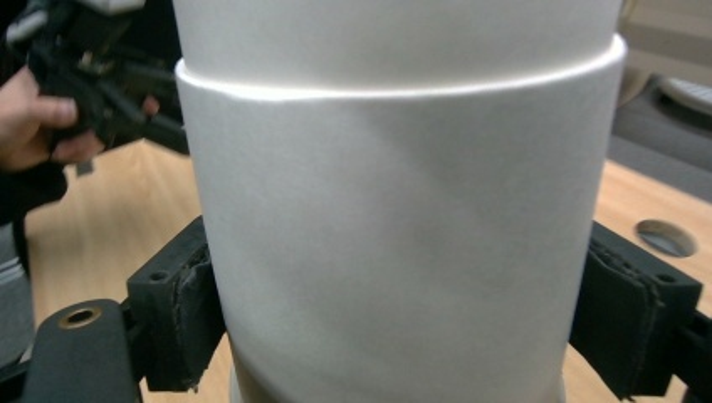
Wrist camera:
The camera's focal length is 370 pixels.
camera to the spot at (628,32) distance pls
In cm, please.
124.8 cm
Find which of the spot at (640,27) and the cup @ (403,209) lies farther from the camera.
The spot at (640,27)
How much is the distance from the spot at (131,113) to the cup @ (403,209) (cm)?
29.3 cm
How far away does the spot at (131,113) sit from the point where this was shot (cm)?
27.2 cm
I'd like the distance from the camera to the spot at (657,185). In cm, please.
40.8 cm
